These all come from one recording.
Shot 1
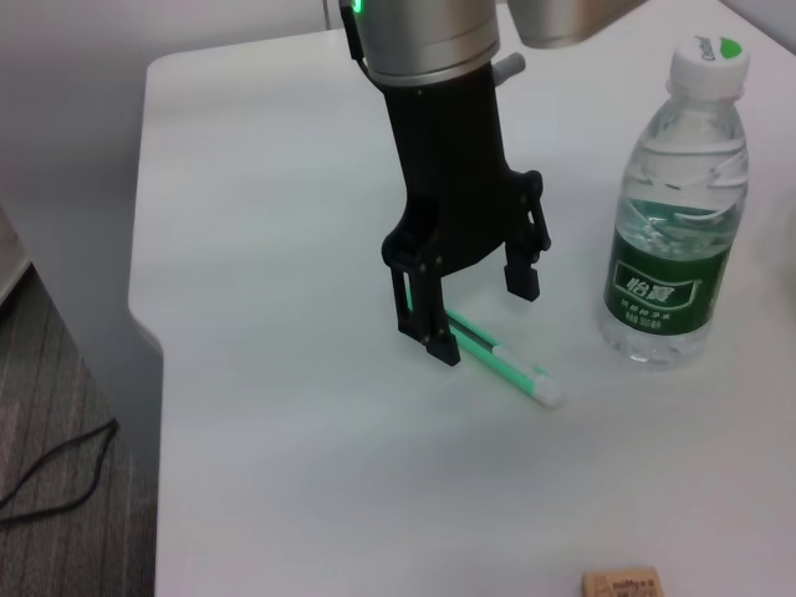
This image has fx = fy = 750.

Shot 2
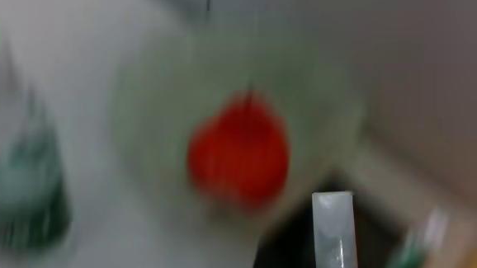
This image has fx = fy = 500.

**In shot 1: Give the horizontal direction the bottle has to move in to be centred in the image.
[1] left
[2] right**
[1] left

